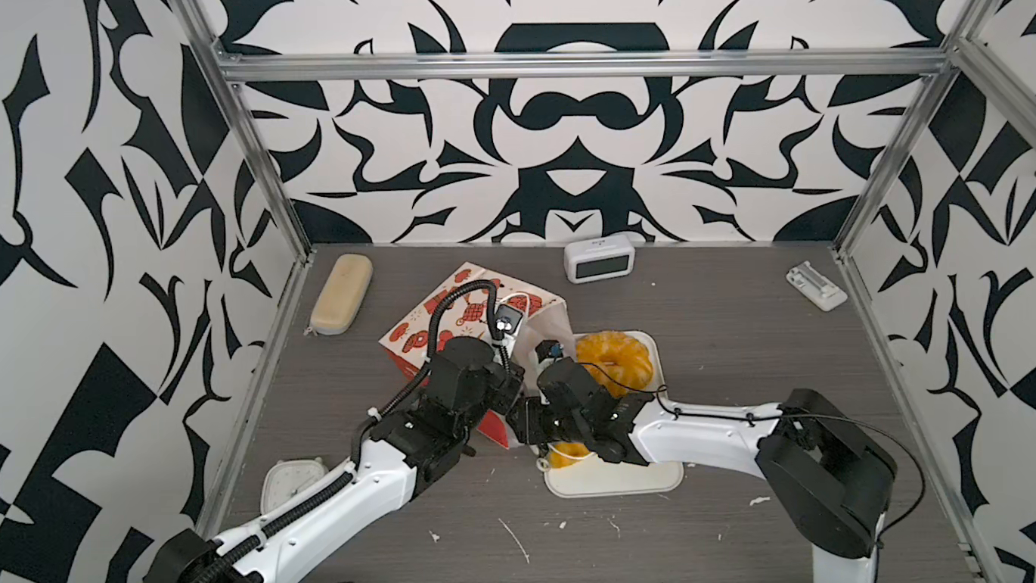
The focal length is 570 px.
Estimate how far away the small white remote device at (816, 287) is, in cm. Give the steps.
Endpoints: (793, 266), (840, 308)
Actual size ≈ 11.9 cm
Size in pixels = √((840 − 793)² + (308 − 266)²) = 63 px
Depth = focal length × actual size ÷ size in pixels = 570 × 11.9 ÷ 63 = 107.7 cm
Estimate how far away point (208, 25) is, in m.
0.907
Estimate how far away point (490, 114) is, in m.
1.038
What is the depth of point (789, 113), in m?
1.043
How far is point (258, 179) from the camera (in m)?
1.112
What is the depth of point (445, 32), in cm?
92.6
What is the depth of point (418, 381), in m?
0.633
